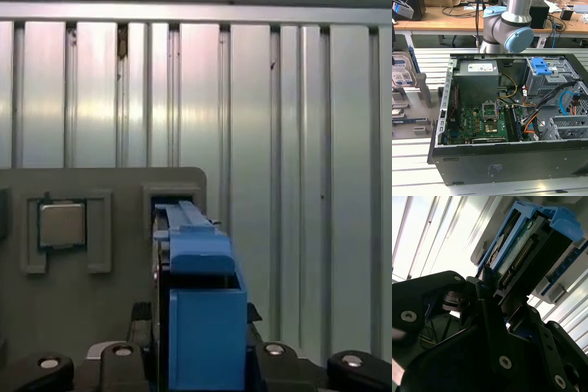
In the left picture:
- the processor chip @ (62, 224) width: 32 mm
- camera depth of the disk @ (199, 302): 113 mm
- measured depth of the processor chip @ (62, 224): 310 mm
